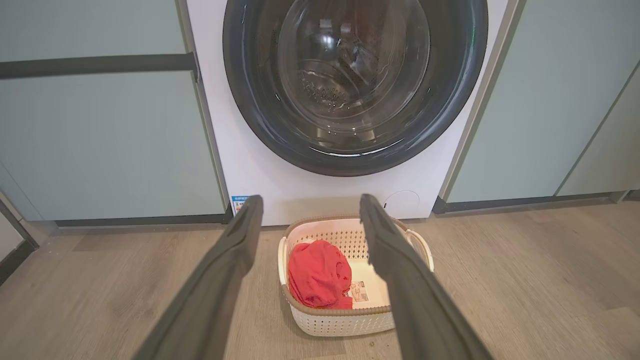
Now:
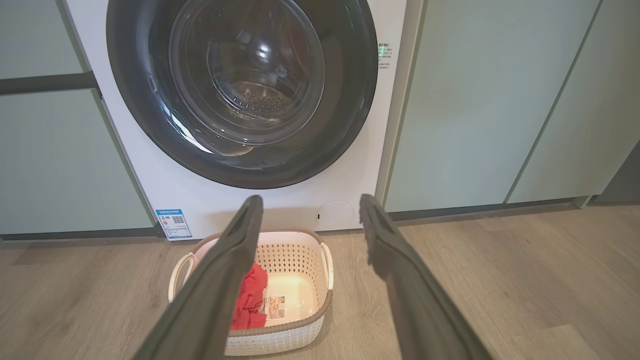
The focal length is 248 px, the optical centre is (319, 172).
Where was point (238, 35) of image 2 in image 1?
[346, 23]
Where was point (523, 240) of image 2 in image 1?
[571, 231]
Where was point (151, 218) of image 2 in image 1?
[224, 204]
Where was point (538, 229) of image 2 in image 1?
[583, 221]
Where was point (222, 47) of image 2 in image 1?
[328, 34]
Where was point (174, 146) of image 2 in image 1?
[267, 130]
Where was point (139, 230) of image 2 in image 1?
[209, 216]
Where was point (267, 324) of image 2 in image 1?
[354, 306]
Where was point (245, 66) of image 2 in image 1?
[346, 54]
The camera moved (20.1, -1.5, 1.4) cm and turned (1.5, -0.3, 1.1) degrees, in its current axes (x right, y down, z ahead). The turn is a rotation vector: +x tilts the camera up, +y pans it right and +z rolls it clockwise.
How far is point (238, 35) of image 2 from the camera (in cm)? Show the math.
Match in image 1: (346, 23)
Lens distortion: small
Without the rotation = (346, 23) rotated by (-1.5, 0.3, -1.1) degrees = (344, 31)
Shift in x = 344 - 238 = 106 px
Pixels from centre = 344 - 319 = 25 px
Depth = (focal length * move right - pixels from centre * move ahead) / shift = (248 * 20.1 - 25 * 1.4) / 106 = (4984.8 - 35) / 106 = 4949.8 / 106 = 46.7 cm
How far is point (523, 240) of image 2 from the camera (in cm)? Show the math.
Match in image 1: (571, 231)
Lens distortion: too large to triangulate
Depth by eye ≈ 75.8 cm
